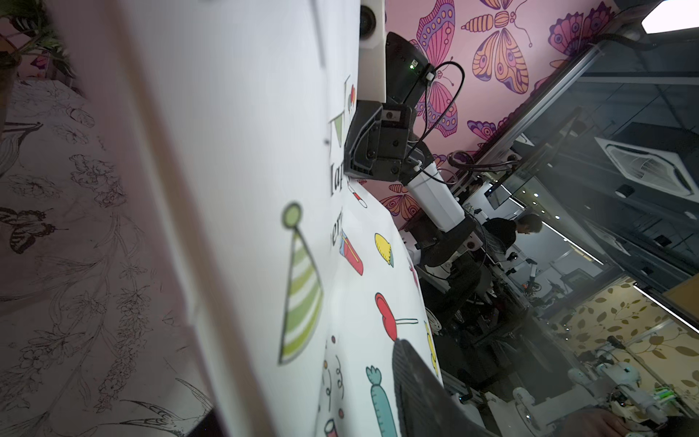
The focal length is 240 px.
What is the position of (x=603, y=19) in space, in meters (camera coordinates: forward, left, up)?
(0.553, -0.598, 0.410)

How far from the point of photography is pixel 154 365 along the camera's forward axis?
0.349 metres

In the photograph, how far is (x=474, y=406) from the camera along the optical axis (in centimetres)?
75.4

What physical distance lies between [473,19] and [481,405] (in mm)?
1005

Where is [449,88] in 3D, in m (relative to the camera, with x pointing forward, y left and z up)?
(0.626, -0.285, 0.300)

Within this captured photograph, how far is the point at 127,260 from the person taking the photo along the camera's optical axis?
42.2 cm

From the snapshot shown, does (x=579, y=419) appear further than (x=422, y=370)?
Yes

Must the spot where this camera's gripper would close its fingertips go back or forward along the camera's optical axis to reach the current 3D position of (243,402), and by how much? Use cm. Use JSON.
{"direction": "back", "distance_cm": 3.3}

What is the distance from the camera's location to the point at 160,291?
0.420 metres

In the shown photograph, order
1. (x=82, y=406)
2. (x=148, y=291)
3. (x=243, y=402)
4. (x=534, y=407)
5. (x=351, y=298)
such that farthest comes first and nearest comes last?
(x=534, y=407) → (x=148, y=291) → (x=82, y=406) → (x=351, y=298) → (x=243, y=402)

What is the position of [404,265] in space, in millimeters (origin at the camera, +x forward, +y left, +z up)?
(226, -61, -45)

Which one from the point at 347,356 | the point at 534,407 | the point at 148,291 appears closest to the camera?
the point at 347,356

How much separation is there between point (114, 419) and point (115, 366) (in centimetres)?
5.8

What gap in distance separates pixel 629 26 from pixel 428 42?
1.292 ft

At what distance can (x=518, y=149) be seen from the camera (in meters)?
0.649

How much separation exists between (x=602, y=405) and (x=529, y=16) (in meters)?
0.897

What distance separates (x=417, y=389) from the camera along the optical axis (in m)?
0.072

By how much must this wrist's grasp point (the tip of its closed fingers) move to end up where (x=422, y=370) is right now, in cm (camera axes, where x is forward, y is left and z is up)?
(-2.0, -2.6, 0.5)

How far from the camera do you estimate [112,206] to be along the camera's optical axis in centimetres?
47.1

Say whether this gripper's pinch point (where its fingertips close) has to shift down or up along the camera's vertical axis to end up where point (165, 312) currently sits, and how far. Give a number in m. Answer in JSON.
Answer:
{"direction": "down", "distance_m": 0.101}

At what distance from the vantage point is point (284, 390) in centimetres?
6.9

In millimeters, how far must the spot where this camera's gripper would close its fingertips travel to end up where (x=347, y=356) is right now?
28

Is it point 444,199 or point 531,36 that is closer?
point 444,199

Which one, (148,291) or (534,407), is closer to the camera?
(148,291)

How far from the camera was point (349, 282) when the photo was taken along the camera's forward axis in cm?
15.6

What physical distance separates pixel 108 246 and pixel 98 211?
0.080 meters

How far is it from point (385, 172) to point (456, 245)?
0.315 metres
